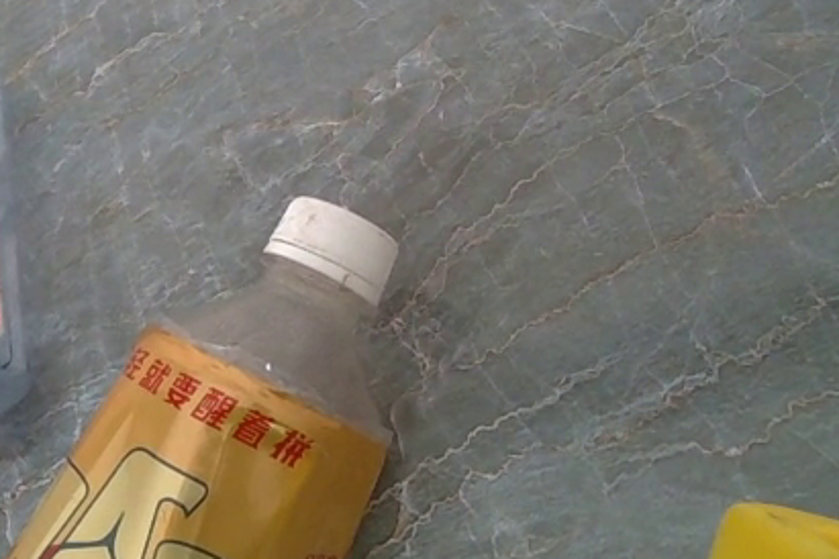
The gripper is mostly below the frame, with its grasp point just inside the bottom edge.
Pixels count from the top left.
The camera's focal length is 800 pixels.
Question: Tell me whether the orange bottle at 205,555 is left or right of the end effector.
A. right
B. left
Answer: B. left

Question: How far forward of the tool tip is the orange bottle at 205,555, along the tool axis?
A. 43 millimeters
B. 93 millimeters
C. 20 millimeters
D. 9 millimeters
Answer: A. 43 millimeters

